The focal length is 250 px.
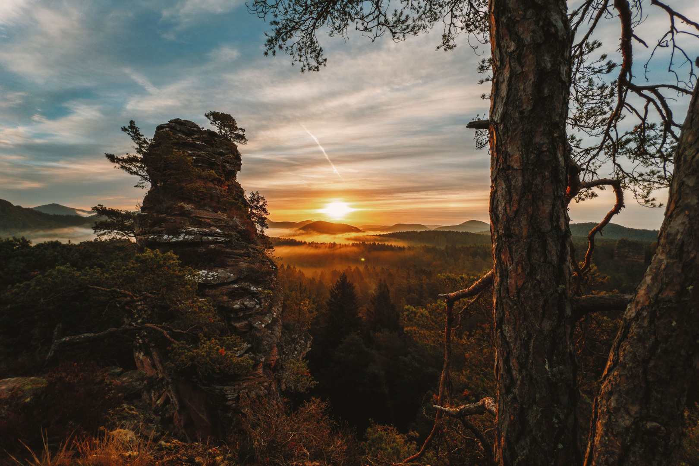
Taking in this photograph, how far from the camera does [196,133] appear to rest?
696 inches

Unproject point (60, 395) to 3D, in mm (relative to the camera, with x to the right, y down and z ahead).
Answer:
(-6149, 3467, 5383)

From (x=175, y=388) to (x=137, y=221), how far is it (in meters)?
8.73

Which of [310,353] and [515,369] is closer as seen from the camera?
[515,369]

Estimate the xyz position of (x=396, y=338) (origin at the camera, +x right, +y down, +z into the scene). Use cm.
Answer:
(483, 1093, 2609)

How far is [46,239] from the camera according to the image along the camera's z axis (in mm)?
12977

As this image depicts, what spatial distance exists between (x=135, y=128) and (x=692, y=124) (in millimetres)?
22031

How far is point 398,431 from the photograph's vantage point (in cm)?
2086

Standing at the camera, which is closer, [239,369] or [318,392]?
[239,369]

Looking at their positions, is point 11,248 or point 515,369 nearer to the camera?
point 515,369

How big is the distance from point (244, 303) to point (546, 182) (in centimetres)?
1300

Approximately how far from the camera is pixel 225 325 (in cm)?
1099

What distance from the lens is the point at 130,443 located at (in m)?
4.37

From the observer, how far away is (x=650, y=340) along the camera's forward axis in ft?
4.11

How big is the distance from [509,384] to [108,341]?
15.7 m

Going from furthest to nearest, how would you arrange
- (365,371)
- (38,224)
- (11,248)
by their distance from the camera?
1. (38,224)
2. (365,371)
3. (11,248)

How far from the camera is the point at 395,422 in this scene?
72.7ft

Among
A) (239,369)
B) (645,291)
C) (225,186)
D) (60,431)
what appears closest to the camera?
(645,291)

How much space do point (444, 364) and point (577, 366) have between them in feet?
3.29

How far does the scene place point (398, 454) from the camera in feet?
39.3

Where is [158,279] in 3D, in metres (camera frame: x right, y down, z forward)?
(-5.75, 1.40, 7.61)

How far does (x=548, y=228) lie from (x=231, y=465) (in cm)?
611

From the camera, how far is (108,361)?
10.9m
